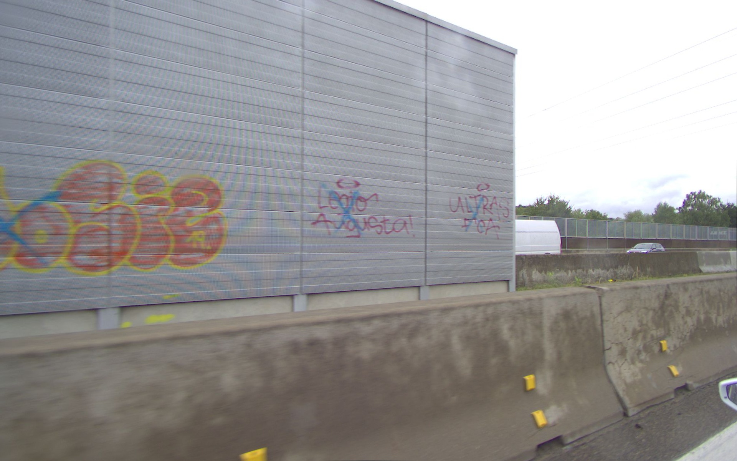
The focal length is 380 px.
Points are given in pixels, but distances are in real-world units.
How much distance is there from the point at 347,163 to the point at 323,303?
71.8 inches

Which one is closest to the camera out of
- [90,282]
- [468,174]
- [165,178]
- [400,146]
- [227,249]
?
[90,282]

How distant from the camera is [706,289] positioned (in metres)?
4.41

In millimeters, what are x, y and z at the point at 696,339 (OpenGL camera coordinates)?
(3613, -1134, -4198)

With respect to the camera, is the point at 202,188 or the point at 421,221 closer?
the point at 202,188

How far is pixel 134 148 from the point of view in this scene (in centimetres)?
389

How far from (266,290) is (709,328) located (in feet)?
17.2

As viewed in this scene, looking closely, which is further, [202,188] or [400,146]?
[400,146]

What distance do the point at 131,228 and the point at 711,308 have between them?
21.6ft

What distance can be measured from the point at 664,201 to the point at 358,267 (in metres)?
89.8

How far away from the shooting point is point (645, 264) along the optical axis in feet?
49.2

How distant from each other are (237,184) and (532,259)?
977cm

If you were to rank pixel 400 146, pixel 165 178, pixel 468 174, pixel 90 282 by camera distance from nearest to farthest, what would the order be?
pixel 90 282 < pixel 165 178 < pixel 400 146 < pixel 468 174

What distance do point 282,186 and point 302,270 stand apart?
3.41 feet

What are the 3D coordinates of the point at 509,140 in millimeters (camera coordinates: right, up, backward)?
(2466, 1606, -6768)

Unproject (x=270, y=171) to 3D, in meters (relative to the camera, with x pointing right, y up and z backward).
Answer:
(-1.22, 0.72, -4.58)

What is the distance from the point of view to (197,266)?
418 cm

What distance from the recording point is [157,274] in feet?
13.0

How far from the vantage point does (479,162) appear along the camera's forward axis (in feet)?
20.9

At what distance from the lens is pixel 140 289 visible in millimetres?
3901

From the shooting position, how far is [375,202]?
536 centimetres

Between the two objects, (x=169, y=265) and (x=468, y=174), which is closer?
(x=169, y=265)

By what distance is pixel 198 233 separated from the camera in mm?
4175
